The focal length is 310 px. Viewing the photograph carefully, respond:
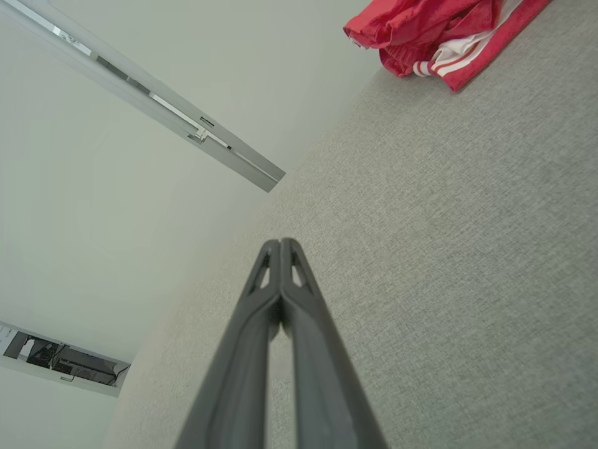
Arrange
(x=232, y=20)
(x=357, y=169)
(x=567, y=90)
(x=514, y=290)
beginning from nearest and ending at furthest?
(x=514, y=290)
(x=567, y=90)
(x=357, y=169)
(x=232, y=20)

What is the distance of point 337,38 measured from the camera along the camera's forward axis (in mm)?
657

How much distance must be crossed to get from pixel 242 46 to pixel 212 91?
0.115 meters

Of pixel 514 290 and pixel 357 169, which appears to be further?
pixel 357 169

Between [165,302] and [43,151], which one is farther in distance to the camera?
[165,302]

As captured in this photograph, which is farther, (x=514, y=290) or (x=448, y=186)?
(x=448, y=186)

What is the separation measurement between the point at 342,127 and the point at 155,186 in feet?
1.952

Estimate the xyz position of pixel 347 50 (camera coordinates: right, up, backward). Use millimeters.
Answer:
(104, 377, -673)

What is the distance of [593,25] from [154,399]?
0.597 m

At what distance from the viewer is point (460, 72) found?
252mm

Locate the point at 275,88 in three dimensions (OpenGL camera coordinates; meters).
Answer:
(-0.055, 0.310, -0.695)

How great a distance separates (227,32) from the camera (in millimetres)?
617

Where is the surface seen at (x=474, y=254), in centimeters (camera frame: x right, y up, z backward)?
(10.0, -1.7, -18.6)

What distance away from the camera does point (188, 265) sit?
0.968 metres

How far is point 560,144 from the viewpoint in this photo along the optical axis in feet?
0.584

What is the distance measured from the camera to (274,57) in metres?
0.660

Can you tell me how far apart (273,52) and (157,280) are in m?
0.770

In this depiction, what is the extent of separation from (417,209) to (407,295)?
2.52 inches

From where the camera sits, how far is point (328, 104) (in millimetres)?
735

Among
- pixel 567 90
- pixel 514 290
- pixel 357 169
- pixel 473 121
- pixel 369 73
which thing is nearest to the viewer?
pixel 514 290

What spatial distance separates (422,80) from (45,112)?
0.788 m

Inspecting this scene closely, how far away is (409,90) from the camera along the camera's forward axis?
317 mm

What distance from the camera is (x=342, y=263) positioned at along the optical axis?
260mm
